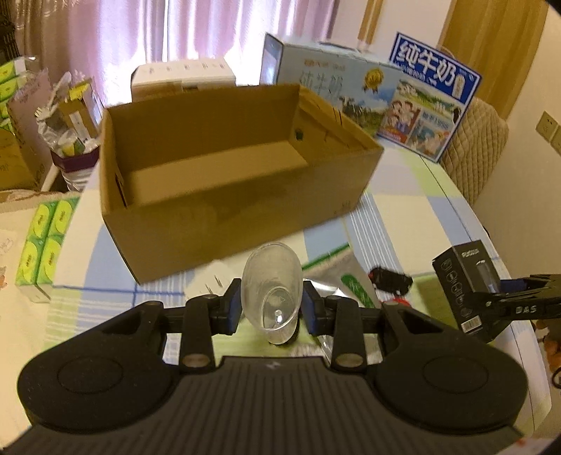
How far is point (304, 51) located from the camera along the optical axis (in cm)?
37.4

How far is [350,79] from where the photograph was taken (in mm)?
437

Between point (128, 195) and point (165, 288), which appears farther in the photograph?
point (128, 195)

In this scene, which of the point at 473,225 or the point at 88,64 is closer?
the point at 473,225

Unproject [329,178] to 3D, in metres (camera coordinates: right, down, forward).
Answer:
(0.066, -0.054, 0.303)

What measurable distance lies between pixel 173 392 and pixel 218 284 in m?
0.22

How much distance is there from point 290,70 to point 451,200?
449 mm

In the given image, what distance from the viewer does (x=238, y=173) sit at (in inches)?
16.92

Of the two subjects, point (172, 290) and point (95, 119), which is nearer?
point (172, 290)

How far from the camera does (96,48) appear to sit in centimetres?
89.3

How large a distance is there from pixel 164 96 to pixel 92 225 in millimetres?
213

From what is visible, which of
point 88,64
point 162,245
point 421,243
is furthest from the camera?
point 88,64

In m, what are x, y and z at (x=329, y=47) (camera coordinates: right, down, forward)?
(0.105, -0.336, 0.407)

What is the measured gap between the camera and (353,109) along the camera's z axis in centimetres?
49.8

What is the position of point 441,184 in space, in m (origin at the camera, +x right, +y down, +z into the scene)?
(0.406, -0.096, 0.536)

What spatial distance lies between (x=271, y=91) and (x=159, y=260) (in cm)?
32.8

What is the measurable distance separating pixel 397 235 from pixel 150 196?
15.67 inches

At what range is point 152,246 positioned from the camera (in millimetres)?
235

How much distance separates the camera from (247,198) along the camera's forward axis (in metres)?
0.25

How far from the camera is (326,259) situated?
270 millimetres

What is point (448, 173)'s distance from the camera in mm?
727

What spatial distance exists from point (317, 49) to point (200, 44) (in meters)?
1.04

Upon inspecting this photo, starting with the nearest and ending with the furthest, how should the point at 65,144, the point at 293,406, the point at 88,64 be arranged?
the point at 293,406 → the point at 65,144 → the point at 88,64
